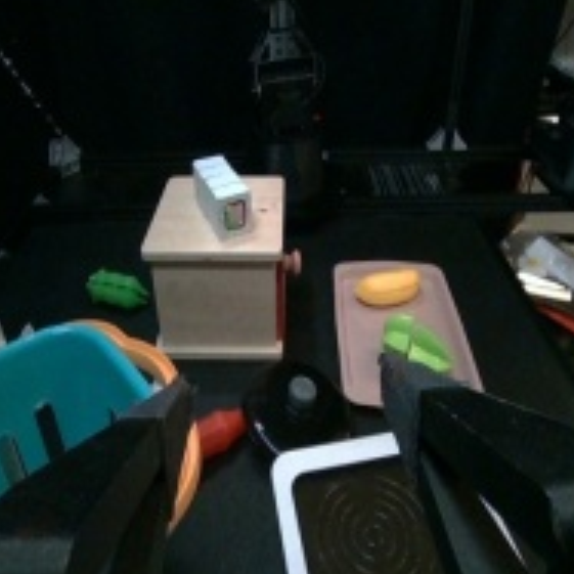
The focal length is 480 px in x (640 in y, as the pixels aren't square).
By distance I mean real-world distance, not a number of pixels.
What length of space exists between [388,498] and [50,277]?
506 mm

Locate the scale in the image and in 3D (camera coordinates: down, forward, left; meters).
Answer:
[376,544], at (0.146, 0.358, -0.067)

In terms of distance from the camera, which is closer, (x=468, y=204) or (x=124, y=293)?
(x=124, y=293)

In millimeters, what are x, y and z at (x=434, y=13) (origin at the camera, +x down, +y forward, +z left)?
(-350, 835, -251)

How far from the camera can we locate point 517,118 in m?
0.907

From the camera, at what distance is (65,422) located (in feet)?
1.248

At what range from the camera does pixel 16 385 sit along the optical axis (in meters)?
0.354

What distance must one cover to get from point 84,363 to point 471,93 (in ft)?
2.583

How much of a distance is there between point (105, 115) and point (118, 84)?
0.052 m

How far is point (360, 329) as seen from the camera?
0.560 meters

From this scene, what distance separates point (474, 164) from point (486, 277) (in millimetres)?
297

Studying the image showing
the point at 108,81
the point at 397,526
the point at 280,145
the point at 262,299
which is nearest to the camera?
the point at 397,526

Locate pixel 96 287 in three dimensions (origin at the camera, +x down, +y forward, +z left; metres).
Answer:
(0.000, 0.602, 0.240)

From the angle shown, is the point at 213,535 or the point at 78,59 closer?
the point at 213,535

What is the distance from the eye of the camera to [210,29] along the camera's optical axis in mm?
846

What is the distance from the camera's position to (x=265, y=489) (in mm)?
420

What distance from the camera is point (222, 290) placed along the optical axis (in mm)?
501

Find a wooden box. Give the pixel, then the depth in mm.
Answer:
(222, 253), 479 mm

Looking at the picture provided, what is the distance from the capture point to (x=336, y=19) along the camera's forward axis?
83.9 centimetres
